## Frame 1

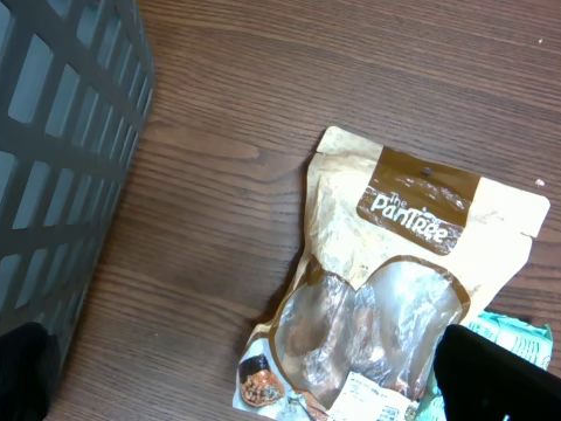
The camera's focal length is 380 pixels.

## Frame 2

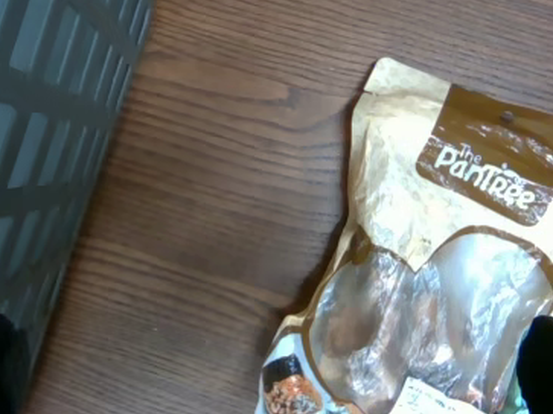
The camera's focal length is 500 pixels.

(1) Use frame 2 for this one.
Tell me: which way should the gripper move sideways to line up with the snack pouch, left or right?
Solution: right
